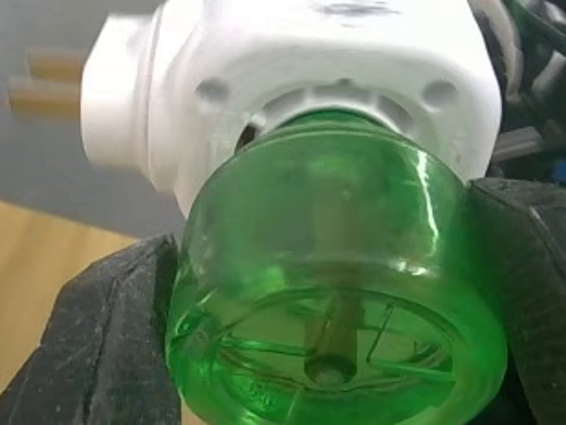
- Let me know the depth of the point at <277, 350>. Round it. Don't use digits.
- ten centimetres
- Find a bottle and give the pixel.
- <321, 305>
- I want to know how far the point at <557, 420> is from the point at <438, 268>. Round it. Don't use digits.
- two centimetres
